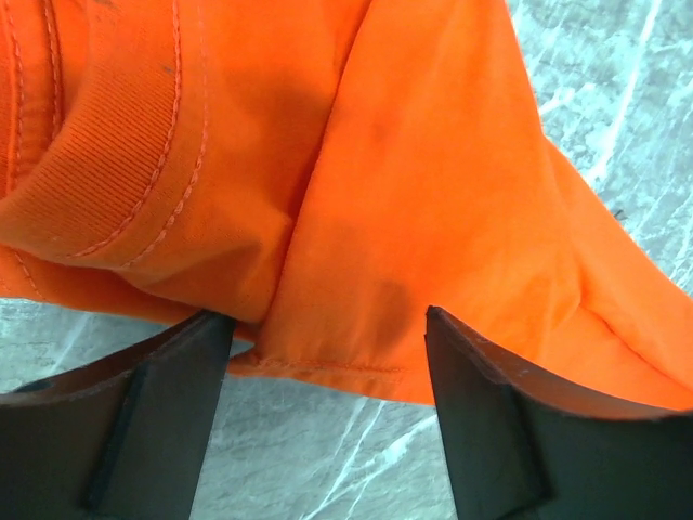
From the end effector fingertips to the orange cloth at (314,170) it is 5.0 centimetres.
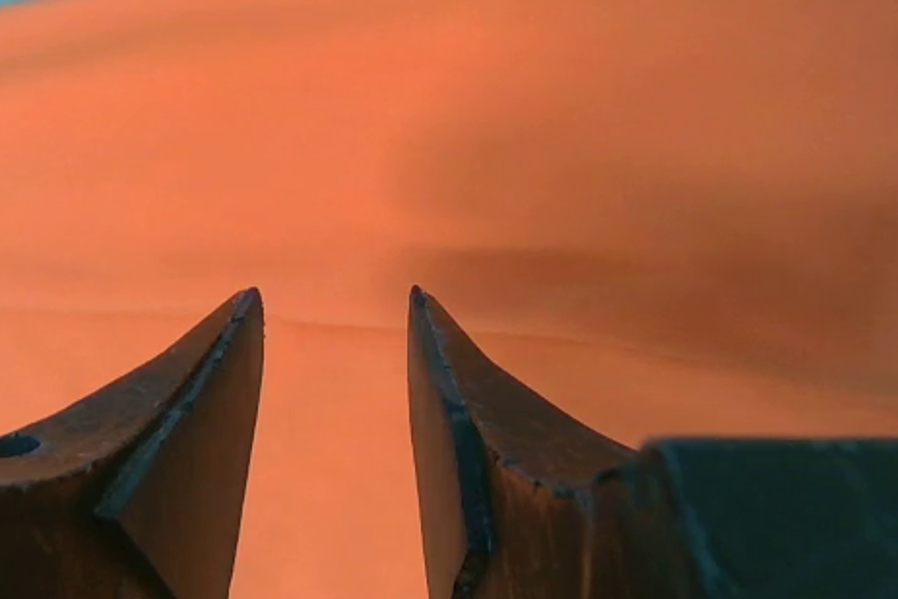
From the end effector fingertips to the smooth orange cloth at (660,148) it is 8.0 centimetres.
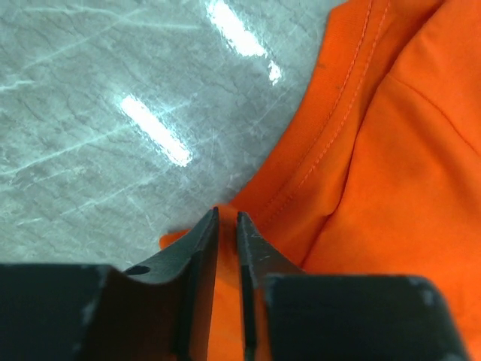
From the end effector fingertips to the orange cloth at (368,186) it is 9.3 centimetres.
